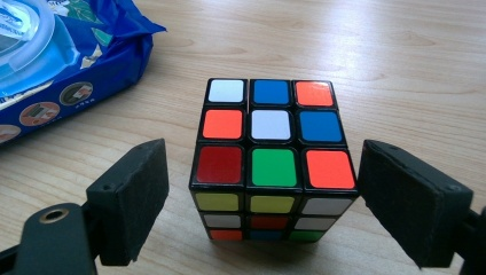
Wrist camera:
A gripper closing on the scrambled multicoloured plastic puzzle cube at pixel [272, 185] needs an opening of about 47 mm.
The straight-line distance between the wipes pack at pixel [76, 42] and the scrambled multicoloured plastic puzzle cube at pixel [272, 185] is 178 mm.
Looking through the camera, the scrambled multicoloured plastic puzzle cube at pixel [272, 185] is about 71 mm away.
